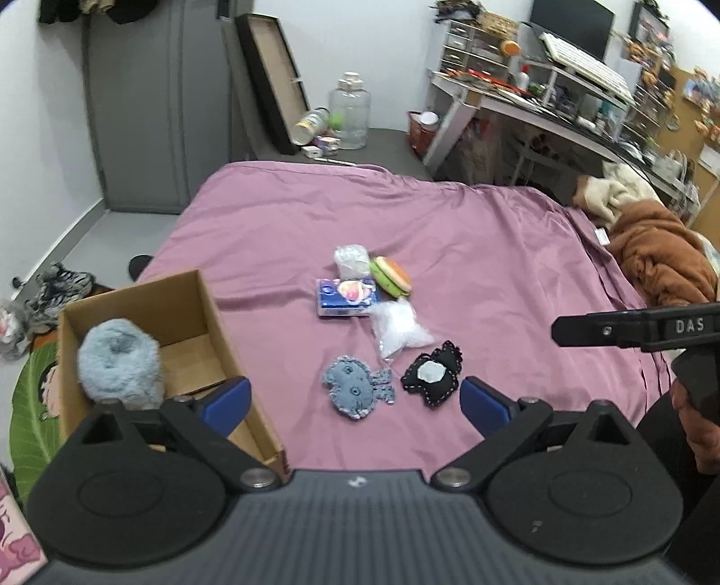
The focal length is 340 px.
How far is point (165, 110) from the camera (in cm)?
101.2
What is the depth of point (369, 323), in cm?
39.8
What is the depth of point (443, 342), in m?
0.39
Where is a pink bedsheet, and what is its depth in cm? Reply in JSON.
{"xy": [473, 252], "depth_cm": 53.4}
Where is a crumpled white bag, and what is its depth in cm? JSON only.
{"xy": [352, 260], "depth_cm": 42.4}
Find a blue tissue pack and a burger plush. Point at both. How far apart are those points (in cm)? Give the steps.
Blue tissue pack: at (344, 297), depth: about 40.0 cm
Burger plush: at (390, 277), depth: about 42.0 cm
Gap in the image plane: about 6.2 cm
Depth gap = 42.0 - 40.0 = 2.0 cm
Total distance = sqrt(gap in the image plane^2 + depth gap^2) = sqrt(6.2^2 + 2.0^2) = 6.5 cm
